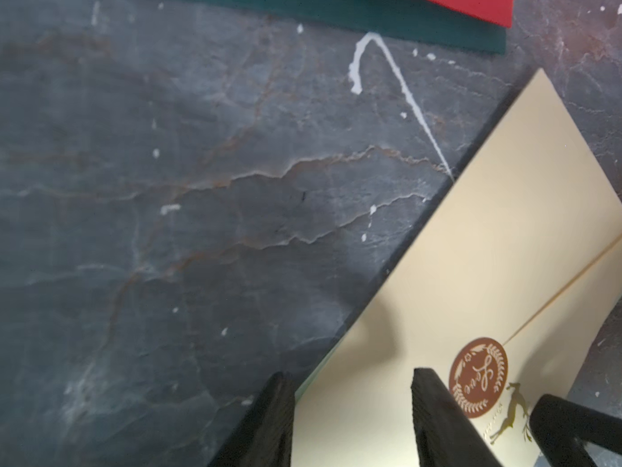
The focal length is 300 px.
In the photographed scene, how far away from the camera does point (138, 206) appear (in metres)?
0.088

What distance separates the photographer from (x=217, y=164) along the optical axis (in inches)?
3.61

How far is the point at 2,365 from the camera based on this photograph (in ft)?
0.275

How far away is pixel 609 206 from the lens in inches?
5.40

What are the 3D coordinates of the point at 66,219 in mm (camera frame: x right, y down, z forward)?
(-60, -4, 84)

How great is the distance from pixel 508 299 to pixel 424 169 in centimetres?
6.7

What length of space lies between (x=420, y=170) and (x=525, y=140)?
57 millimetres

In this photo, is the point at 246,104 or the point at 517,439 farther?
the point at 517,439

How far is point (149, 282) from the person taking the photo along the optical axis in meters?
0.090

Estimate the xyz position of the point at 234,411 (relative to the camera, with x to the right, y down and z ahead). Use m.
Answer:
(-0.022, 0.050, 0.098)

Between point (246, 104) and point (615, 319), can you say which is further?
point (615, 319)

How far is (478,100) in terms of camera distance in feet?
0.373

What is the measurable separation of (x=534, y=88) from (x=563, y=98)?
0.073ft

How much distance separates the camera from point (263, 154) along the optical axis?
95 millimetres

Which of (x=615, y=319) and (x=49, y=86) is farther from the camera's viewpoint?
(x=615, y=319)

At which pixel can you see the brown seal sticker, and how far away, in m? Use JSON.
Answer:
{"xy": [478, 375], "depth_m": 0.119}

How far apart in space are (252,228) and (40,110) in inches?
2.20

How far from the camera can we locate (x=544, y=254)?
12.6 centimetres
